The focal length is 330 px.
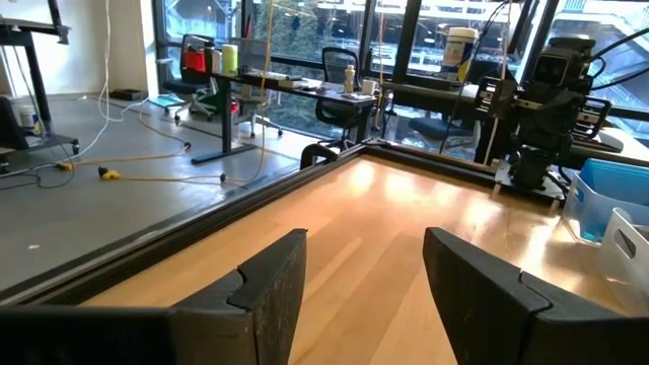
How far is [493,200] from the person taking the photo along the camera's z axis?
0.632m

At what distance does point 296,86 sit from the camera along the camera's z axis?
2135 mm

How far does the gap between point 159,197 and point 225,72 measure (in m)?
0.995

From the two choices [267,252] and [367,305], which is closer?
[267,252]

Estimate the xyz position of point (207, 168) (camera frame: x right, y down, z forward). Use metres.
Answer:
(-1.006, -0.144, 2.744)

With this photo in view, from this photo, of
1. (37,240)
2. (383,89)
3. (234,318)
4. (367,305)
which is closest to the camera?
(234,318)

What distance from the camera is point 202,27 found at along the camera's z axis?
4130mm

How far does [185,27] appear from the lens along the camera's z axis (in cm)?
421.2

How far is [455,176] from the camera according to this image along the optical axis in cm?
72.2

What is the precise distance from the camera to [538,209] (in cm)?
61.6

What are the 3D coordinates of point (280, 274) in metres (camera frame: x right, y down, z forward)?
(-0.011, 0.020, 0.073)

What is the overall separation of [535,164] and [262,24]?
3706 millimetres

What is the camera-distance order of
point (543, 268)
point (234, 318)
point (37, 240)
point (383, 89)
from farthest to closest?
point (37, 240) → point (383, 89) → point (543, 268) → point (234, 318)

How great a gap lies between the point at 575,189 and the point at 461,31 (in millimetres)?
942

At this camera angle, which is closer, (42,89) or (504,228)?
(504,228)

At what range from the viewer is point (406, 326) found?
0.308 m

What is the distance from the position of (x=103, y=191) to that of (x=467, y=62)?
2.303 metres

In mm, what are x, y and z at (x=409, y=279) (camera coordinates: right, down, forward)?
(94, 108, 378)

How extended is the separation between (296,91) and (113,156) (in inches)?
69.39

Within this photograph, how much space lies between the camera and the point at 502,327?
64mm

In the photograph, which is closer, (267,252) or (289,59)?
(267,252)

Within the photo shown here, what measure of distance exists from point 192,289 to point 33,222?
2075mm

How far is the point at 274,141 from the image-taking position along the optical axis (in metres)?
3.650
